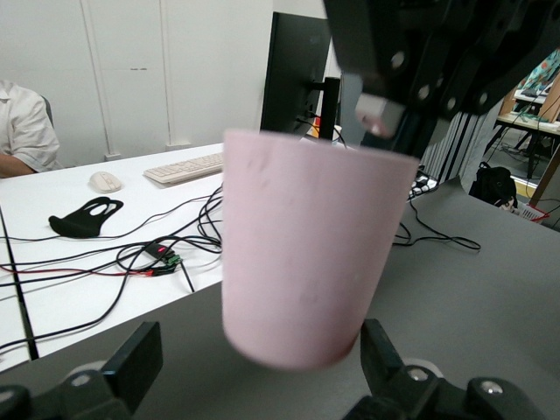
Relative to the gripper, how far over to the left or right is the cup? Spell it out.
Two centimetres right
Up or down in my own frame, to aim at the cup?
Up
